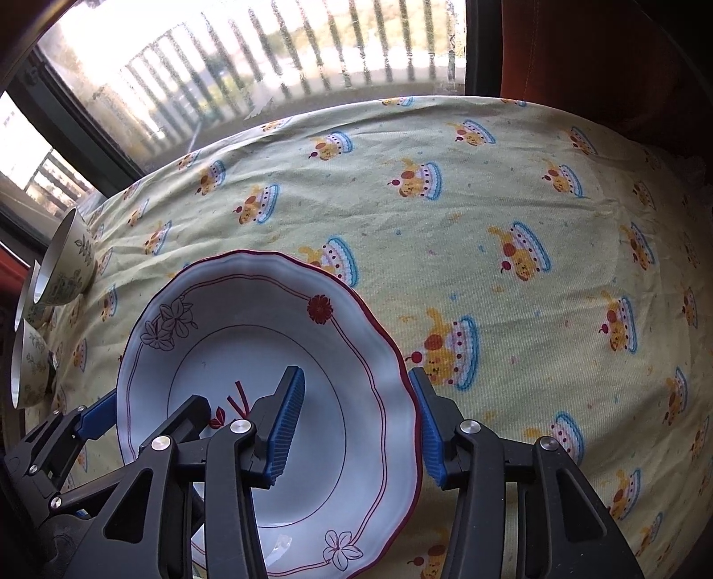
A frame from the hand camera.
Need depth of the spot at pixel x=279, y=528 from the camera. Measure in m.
0.095 m
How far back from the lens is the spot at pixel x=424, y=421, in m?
0.086 m
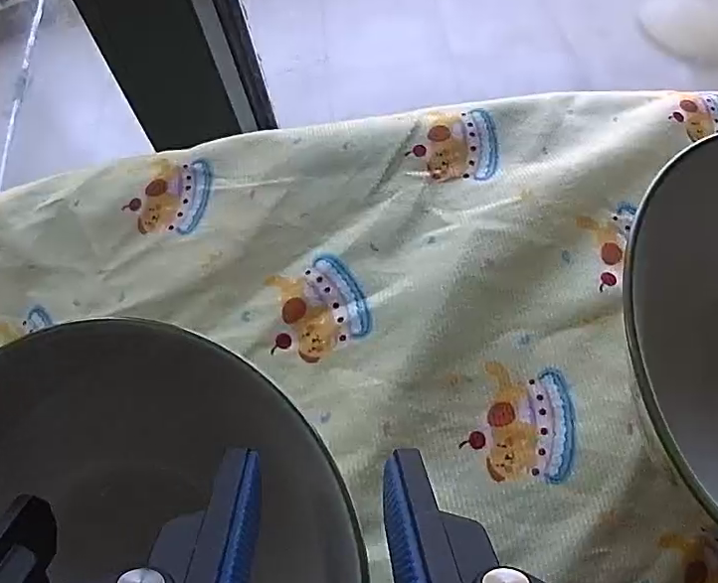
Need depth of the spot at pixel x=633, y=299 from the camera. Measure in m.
0.123 m
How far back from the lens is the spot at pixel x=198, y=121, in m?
0.395 m
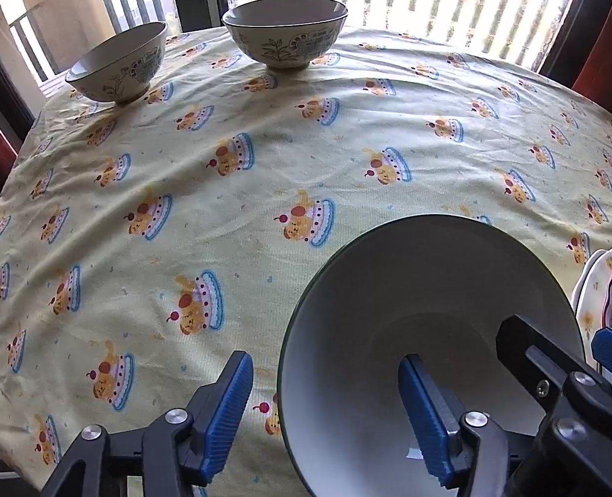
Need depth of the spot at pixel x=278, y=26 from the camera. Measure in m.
0.205 m
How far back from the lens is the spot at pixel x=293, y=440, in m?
0.075 m
